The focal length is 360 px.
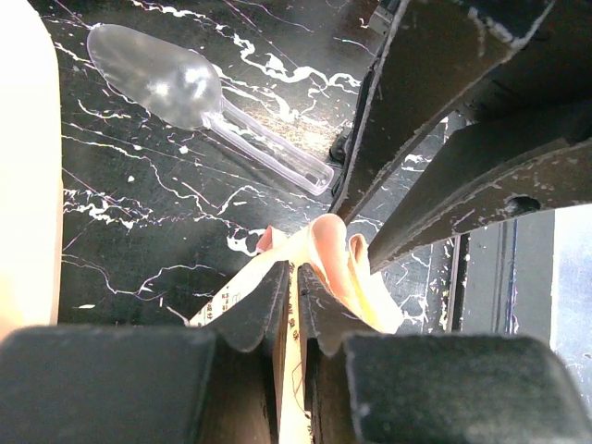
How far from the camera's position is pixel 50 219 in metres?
0.193

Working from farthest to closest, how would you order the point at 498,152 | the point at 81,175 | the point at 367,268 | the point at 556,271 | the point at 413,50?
the point at 556,271
the point at 81,175
the point at 367,268
the point at 498,152
the point at 413,50

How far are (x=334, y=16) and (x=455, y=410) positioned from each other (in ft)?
1.375

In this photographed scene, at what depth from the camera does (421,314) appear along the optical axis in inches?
13.84

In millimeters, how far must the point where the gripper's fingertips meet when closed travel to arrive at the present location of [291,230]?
175

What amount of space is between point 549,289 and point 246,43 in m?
0.419

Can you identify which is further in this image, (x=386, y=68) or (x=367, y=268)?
(x=367, y=268)

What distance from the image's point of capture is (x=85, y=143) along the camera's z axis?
0.281 meters

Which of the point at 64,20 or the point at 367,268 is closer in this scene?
the point at 367,268

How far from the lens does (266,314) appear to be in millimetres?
91

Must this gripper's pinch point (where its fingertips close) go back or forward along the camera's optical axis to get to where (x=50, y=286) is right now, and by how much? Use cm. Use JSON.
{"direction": "forward", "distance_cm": 3.9}

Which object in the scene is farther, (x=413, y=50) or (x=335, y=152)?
(x=335, y=152)

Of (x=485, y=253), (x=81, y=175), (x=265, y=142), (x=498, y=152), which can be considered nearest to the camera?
(x=498, y=152)

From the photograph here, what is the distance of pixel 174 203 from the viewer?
29.6cm

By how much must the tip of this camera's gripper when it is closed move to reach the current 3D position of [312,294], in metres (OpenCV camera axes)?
(0.006, 0.001, -0.043)

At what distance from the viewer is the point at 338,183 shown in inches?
13.49

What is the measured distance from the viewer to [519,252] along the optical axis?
0.399 m

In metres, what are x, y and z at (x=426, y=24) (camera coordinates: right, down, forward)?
(0.024, -0.037, 0.066)

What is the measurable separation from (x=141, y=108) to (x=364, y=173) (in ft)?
0.818

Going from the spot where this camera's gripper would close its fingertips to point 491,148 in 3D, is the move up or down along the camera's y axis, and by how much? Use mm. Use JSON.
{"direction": "up", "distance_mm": 43}

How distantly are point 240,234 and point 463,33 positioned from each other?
261 millimetres

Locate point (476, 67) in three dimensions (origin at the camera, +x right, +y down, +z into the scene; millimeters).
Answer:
(34, -30, 68)

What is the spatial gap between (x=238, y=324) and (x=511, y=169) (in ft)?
0.261

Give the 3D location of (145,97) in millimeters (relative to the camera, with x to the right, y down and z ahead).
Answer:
(-127, -107, 299)

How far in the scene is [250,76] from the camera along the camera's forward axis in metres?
0.335

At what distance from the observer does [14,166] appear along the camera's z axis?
0.179 m
